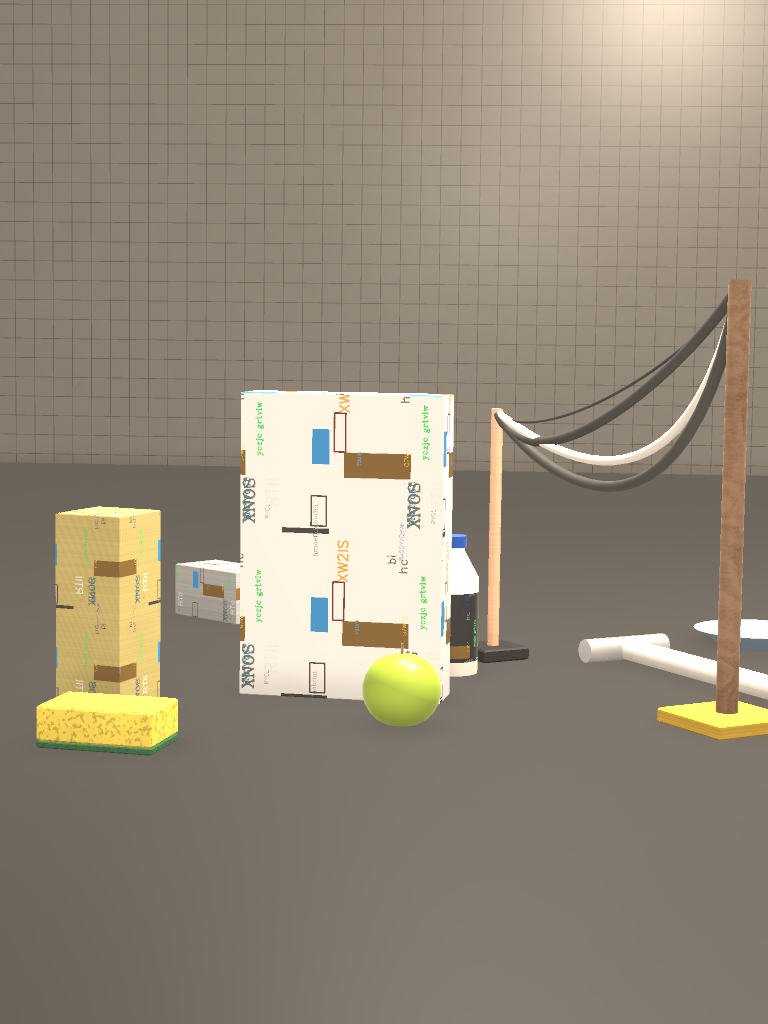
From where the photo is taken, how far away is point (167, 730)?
173.1 centimetres

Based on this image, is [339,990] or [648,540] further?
[648,540]

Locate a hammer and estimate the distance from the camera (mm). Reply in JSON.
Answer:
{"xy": [666, 660], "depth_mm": 2118}

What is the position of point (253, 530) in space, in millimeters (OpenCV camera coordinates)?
(-135, 19, 1958)

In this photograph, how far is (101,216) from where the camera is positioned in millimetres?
5022

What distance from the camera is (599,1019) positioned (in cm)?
106.4

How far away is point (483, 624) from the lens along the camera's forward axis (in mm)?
2455

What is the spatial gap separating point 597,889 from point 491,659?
873mm

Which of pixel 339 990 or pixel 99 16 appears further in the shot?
pixel 99 16

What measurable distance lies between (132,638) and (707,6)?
353.7 cm

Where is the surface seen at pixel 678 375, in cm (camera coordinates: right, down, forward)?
(76.8, -35.6, 495.4)

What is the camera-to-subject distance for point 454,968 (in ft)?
3.76

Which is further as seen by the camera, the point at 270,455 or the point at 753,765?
the point at 270,455

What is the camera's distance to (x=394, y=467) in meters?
1.92

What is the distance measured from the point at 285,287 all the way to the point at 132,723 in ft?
11.16

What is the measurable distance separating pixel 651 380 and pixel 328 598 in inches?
15.61

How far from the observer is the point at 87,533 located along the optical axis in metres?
1.78

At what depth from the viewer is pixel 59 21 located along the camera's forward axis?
196.05 inches
